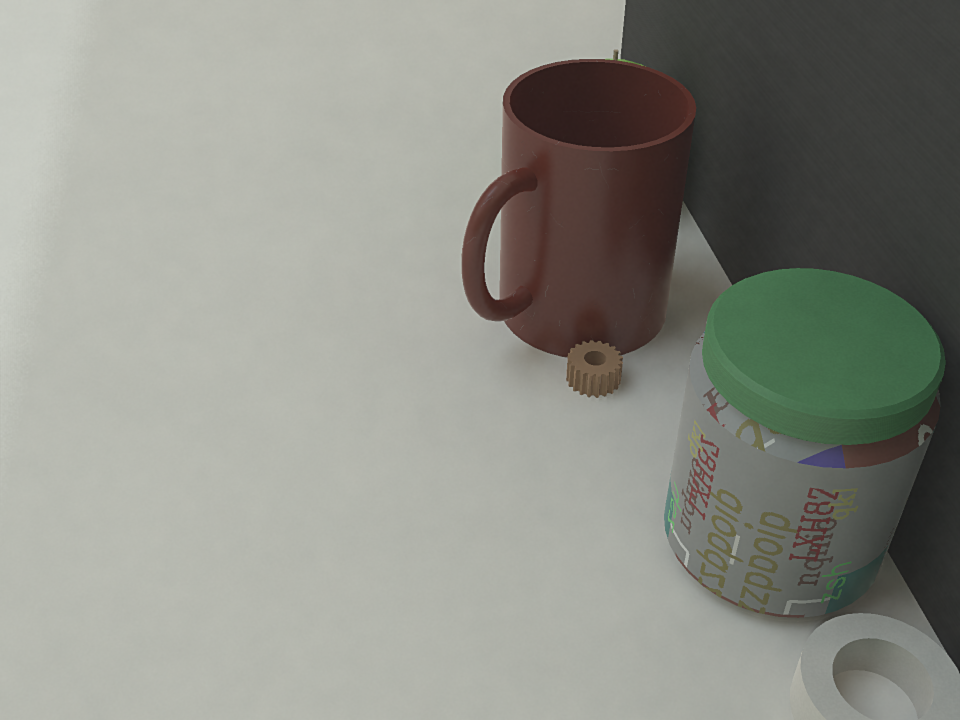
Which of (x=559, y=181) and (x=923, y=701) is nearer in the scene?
(x=923, y=701)

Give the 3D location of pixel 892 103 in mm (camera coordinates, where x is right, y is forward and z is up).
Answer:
(144, 378, 89)

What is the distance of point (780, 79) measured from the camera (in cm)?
46.4

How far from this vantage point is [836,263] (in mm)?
433

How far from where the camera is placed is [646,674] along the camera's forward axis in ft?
1.239

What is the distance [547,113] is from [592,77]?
0.026 meters

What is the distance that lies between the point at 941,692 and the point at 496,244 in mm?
312

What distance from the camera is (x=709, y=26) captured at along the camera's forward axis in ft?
1.760

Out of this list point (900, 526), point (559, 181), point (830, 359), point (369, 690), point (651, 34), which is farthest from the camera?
point (651, 34)

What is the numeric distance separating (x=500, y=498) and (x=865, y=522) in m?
0.144

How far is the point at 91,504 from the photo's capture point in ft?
1.430

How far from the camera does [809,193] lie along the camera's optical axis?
44.9 cm

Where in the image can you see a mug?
[584,205]

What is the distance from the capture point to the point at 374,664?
1.248ft

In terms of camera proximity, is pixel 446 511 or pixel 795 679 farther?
pixel 446 511

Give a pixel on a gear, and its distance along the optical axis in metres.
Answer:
(594, 368), 0.479 metres

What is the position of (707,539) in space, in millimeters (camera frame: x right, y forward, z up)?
(80, 384, -63)

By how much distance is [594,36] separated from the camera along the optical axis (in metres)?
0.764

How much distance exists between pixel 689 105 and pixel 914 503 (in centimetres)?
18.6
